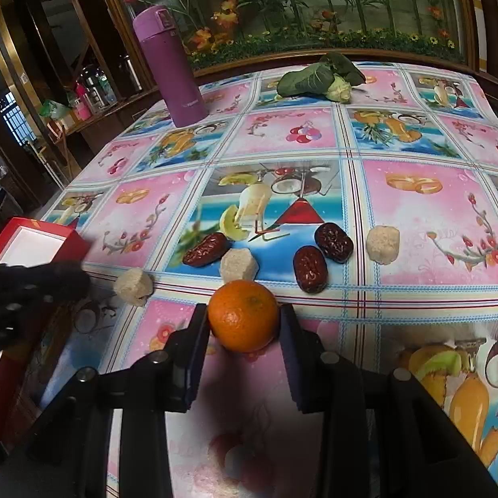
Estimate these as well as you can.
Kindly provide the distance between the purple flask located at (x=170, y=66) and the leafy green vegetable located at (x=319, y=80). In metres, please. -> About 0.226 m
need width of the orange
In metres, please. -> About 0.033 m
